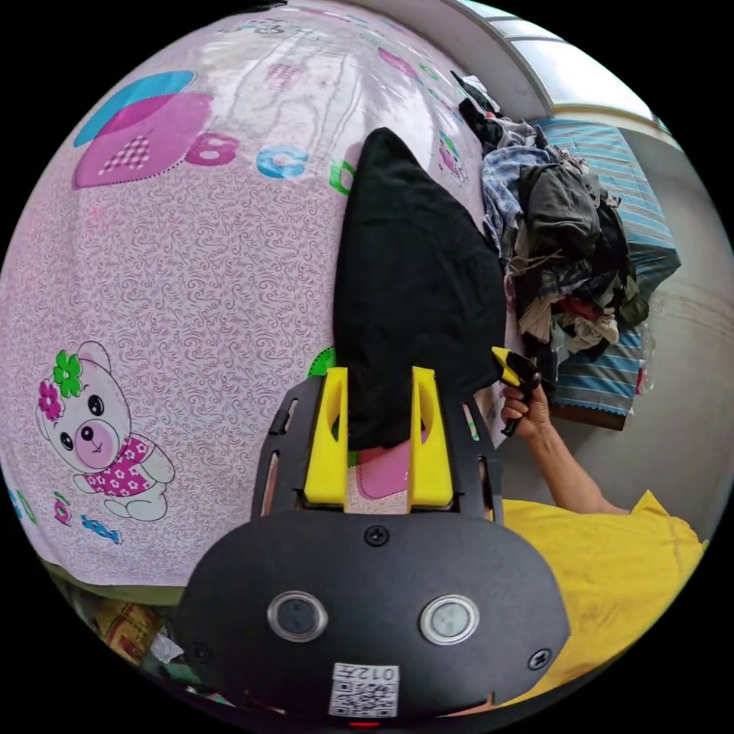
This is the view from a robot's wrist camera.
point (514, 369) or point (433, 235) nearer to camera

Going with point (433, 235).

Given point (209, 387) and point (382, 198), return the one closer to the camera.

The closer one is point (209, 387).

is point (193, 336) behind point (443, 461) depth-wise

yes

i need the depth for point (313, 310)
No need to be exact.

The camera is 0.19 m from point (313, 310).

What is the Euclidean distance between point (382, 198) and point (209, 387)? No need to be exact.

I'd say 0.27 m.

